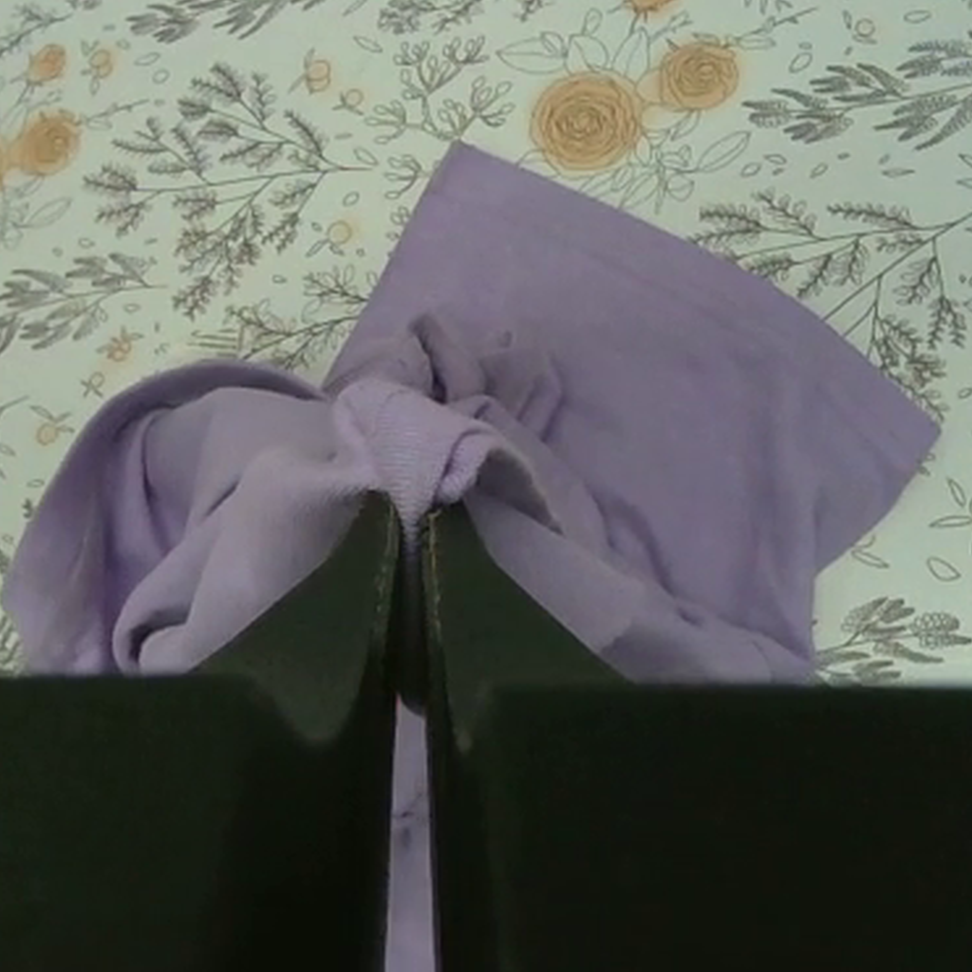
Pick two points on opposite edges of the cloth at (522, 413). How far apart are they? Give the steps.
Physical size ~ 25.9 cm
Edge pixels: (103, 407), (925, 419)
Size in the image = sqrt((925 - 103)**2 + (419 - 407)**2) = 822 px
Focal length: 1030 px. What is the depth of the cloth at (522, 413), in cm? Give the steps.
Depth = focal length * physical size / size in the image = 1030 * 25.9 / 822 = 32.5 cm
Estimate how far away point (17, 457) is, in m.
0.39
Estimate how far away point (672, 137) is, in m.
0.35
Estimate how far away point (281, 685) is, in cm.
7.8
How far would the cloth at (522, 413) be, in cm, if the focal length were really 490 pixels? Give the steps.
Depth = focal length * physical size / size in the image = 490 * 25.9 / 822 = 15.4 cm
